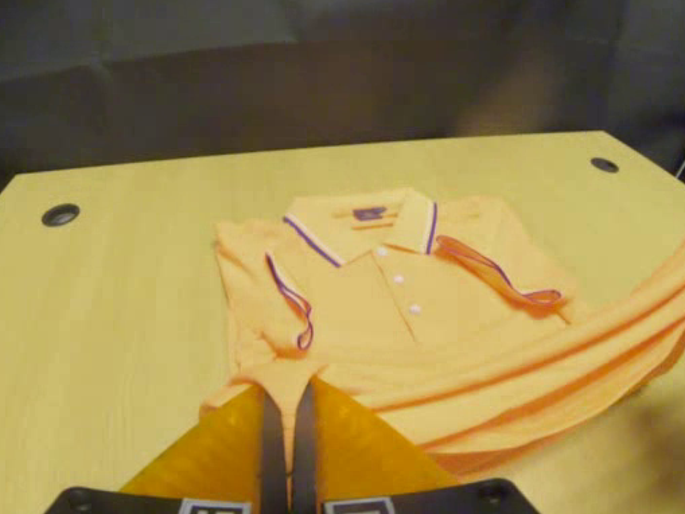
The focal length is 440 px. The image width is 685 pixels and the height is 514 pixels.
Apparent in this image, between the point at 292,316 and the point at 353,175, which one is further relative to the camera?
the point at 353,175

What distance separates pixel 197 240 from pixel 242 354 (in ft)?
0.629

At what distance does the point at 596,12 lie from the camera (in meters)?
0.595

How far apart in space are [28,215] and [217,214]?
28.4 cm

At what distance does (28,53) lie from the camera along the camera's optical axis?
472mm

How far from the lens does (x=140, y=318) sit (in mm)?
373

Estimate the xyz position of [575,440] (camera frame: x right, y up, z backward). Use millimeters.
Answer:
(183, -168, -271)

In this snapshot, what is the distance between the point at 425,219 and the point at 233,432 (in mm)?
417

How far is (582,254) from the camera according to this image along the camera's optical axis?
46.3cm

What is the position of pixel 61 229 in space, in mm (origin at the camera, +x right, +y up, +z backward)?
(-359, 28, -469)

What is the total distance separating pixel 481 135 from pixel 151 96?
572 mm

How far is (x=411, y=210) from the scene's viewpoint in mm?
509

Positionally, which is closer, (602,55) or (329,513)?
(329,513)

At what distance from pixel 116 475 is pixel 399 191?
0.471 metres

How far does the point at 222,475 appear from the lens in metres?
0.092

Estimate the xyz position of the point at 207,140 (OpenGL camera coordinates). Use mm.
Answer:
(-215, 210, -640)

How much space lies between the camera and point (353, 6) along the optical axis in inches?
20.73

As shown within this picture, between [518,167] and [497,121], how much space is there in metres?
0.140

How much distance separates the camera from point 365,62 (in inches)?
23.36

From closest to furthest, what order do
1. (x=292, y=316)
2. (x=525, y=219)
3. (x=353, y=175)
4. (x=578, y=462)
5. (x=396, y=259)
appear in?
(x=578, y=462), (x=292, y=316), (x=396, y=259), (x=525, y=219), (x=353, y=175)

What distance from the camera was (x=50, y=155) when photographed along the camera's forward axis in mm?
598

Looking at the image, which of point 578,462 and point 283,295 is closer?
point 578,462

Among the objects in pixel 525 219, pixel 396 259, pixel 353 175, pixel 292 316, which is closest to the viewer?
pixel 292 316
